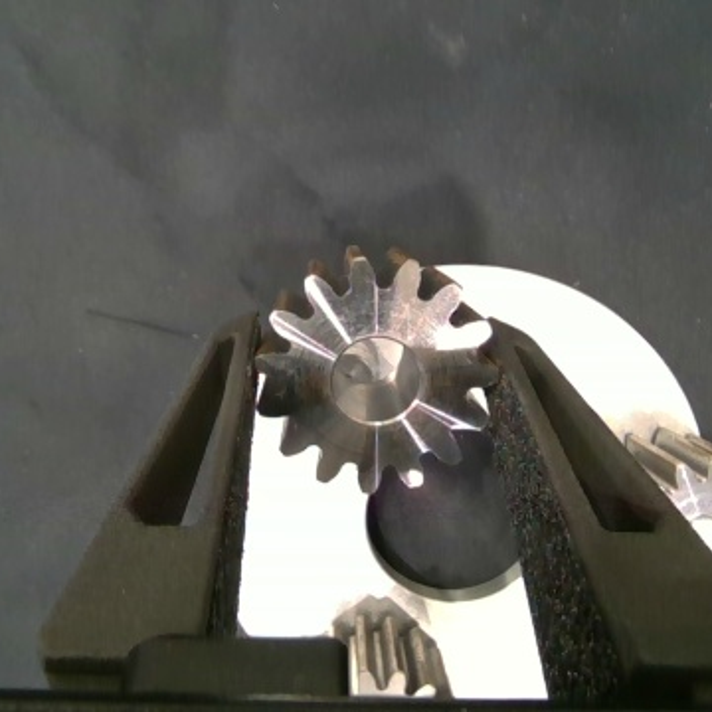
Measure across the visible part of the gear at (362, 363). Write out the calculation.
Real size ≈ 3.6 cm
Opposite edges: (290, 311), (455, 430)
Size in the image = sqrt((455 - 290)^2 + (430 - 311)^2) = 203 px
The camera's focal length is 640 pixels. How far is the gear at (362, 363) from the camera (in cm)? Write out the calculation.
Depth = focal length * real size / size in the image = 640 * 3.6 / 203 = 11.3 cm
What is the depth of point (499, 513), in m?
0.181
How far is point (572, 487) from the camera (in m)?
0.083
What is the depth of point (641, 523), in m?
0.081
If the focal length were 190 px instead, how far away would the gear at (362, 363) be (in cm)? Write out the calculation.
Depth = focal length * real size / size in the image = 190 * 3.6 / 203 = 3.4 cm
